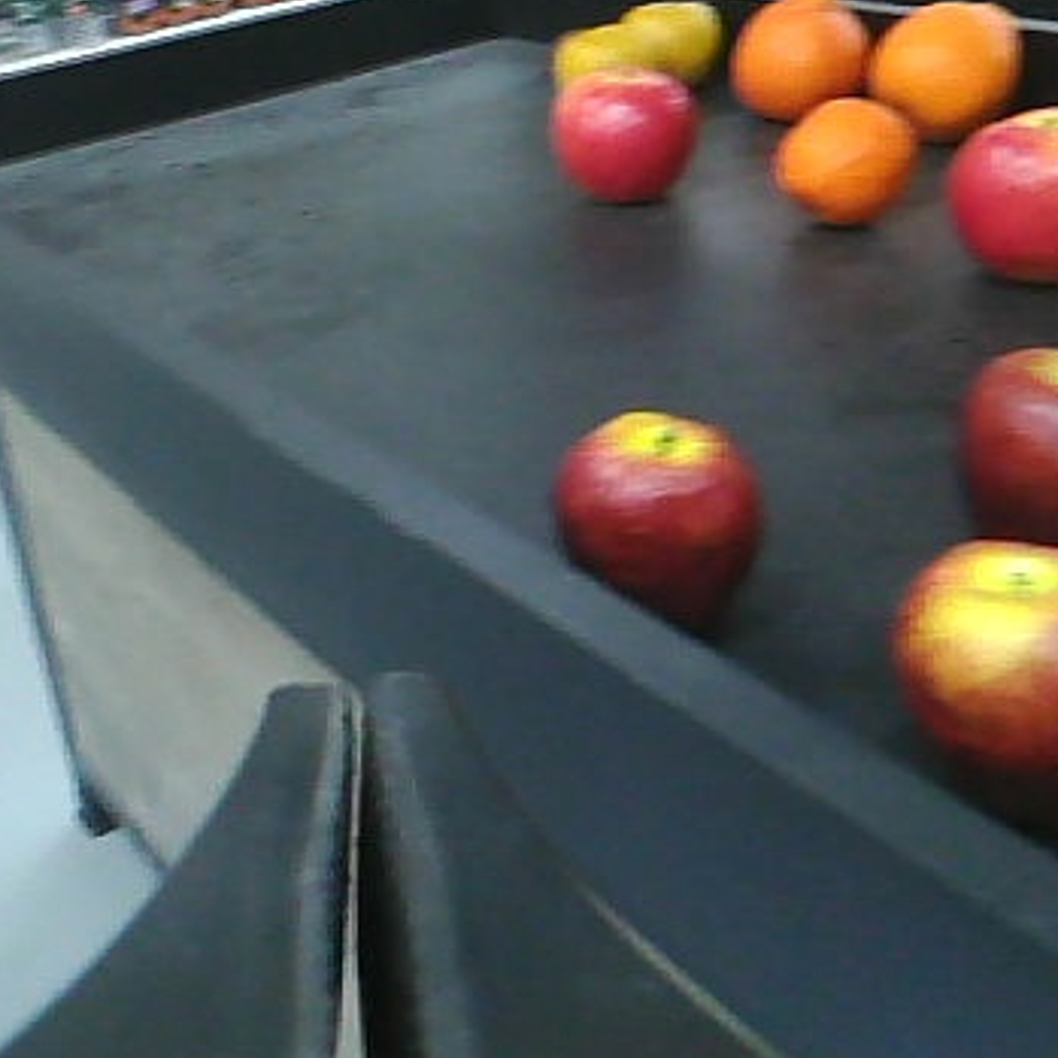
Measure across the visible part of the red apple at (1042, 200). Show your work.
Real size ~ 9.3 cm
Opposite edges: (1042, 110), (1042, 280)
Apparent size = 280 - 110 = 170 px
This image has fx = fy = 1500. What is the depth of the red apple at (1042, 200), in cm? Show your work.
Distance = focal length * real size / apparent size = 1500 * 9.3 / 170 = 82.1 cm
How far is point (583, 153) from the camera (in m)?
1.03
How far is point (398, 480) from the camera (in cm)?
58.6
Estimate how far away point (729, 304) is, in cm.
87.3
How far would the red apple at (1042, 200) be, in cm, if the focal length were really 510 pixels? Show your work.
Distance = focal length * real size / apparent size = 510 * 9.3 / 170 = 27.9 cm
